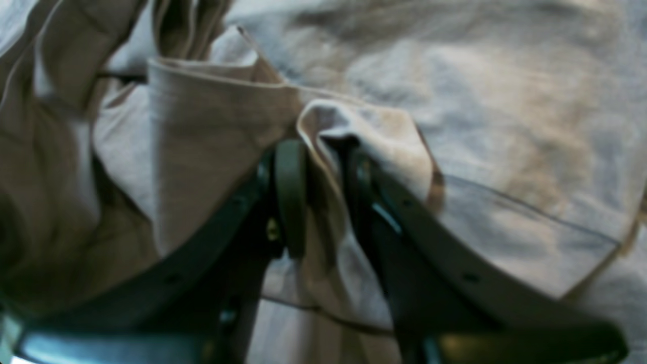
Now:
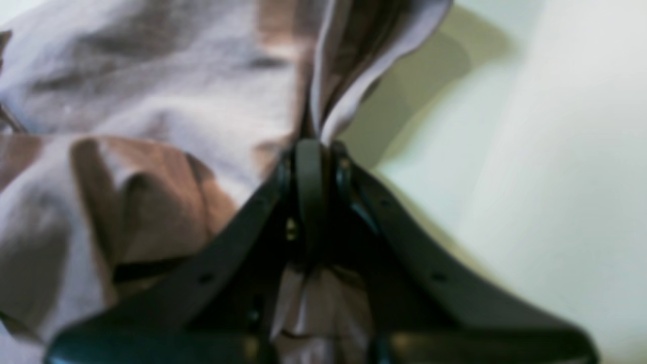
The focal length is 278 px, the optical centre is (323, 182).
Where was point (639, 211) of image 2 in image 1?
out of view
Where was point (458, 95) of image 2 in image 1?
out of view
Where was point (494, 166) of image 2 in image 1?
out of view
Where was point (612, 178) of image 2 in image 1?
out of view
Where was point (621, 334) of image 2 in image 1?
out of view
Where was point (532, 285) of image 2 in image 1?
out of view
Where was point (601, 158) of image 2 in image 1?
out of view
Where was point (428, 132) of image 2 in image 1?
out of view
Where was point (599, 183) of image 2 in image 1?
out of view
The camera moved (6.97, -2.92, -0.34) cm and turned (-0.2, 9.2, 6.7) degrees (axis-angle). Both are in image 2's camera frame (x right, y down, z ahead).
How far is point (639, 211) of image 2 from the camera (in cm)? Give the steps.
Match in image 1: out of view, so can't triangulate
Depth by eye ≈ 10.9 cm
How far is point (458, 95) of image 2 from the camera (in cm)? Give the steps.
Match in image 1: out of view, so can't triangulate
Depth by eye ≈ 12.2 cm
